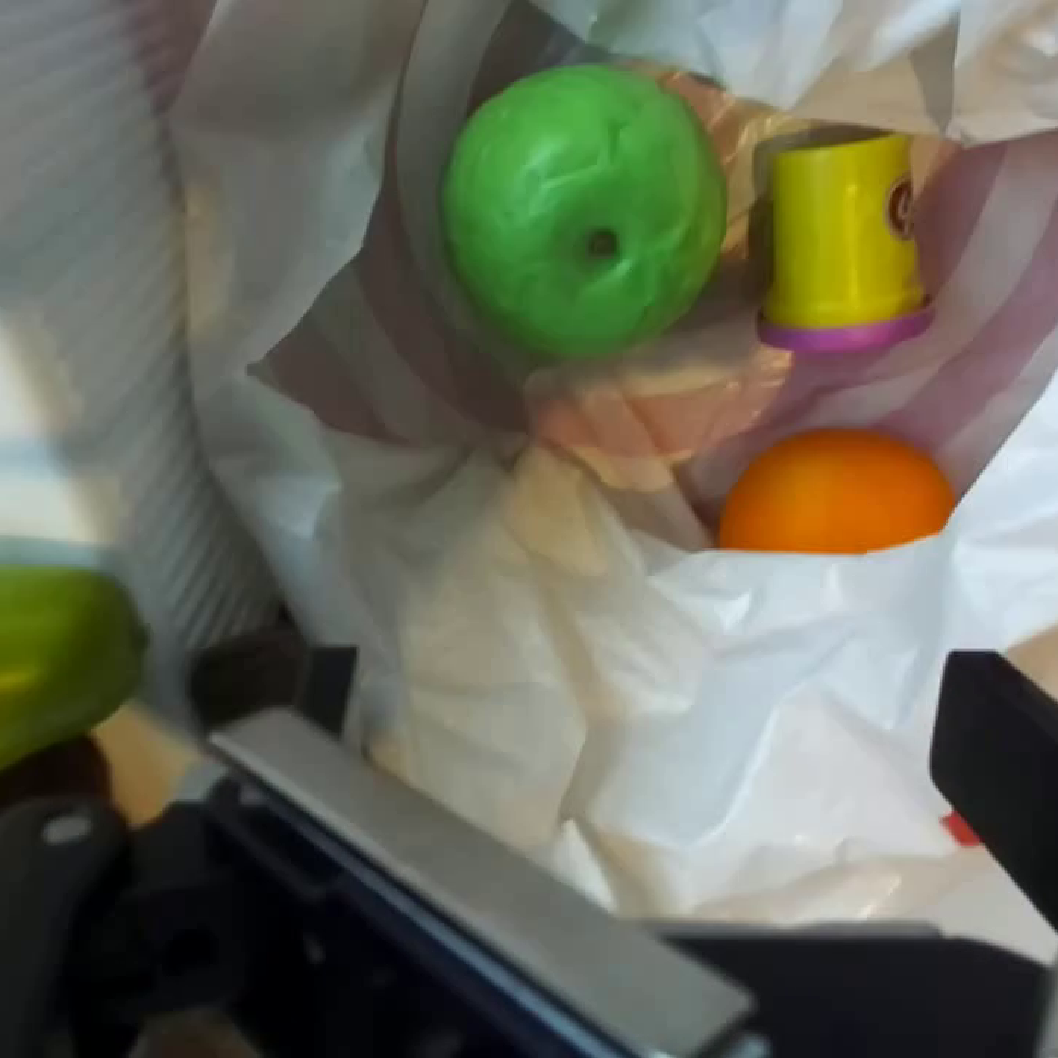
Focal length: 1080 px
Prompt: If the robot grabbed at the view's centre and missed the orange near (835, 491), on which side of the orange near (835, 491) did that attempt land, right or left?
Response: Left.

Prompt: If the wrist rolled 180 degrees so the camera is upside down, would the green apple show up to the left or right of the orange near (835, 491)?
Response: Right.

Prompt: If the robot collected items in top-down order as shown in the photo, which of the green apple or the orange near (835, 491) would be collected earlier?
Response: The green apple.

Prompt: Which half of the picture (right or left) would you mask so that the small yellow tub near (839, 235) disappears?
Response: Right.

